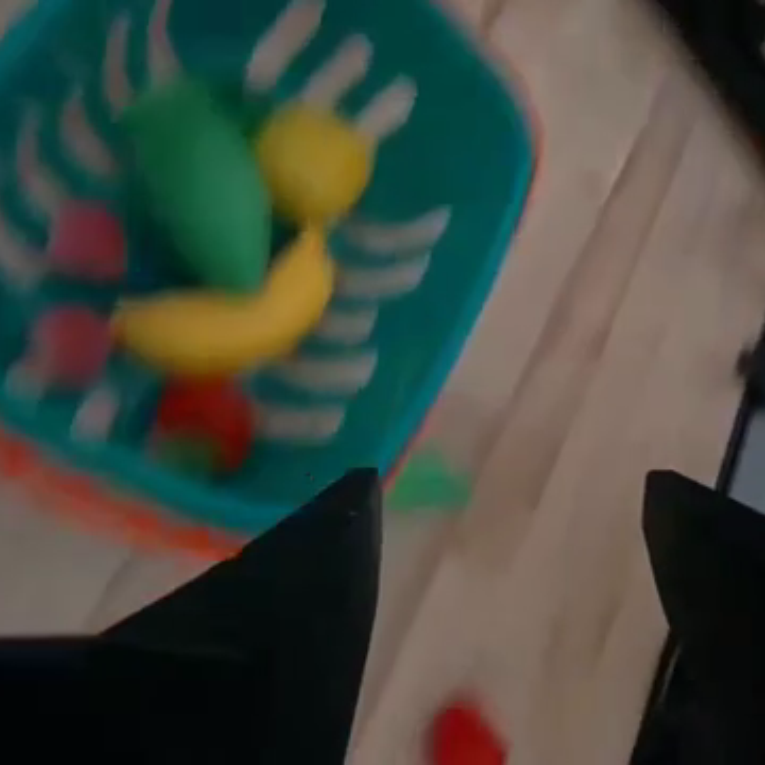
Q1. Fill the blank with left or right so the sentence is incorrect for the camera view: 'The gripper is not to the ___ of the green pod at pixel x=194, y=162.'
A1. right

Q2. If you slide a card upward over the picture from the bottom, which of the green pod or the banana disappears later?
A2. the green pod

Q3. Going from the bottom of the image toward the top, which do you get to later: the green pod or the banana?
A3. the green pod

